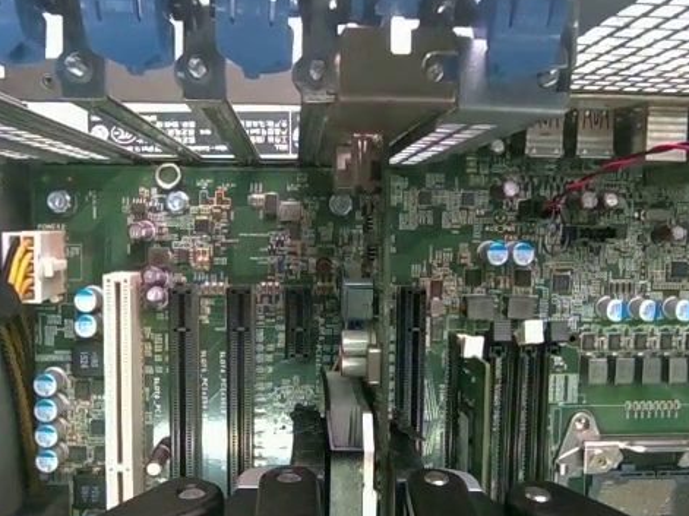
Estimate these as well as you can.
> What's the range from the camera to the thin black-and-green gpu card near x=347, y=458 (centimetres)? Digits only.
12.9
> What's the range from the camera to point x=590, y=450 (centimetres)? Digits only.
22.0
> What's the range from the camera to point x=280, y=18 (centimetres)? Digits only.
8.8
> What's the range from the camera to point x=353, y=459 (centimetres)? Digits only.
12.9
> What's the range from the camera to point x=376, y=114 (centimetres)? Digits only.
11.2
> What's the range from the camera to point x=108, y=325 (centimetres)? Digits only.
19.3
